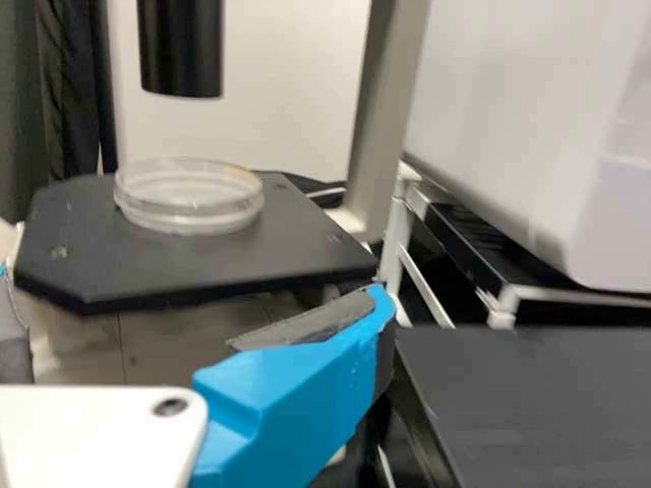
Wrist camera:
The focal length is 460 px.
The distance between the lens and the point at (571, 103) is 0.288 m.
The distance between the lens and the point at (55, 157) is 0.755 m.
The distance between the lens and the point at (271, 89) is 0.830 m.
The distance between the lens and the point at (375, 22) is 0.302 m.
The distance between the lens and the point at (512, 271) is 0.355 m.
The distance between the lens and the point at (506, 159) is 0.362 m.
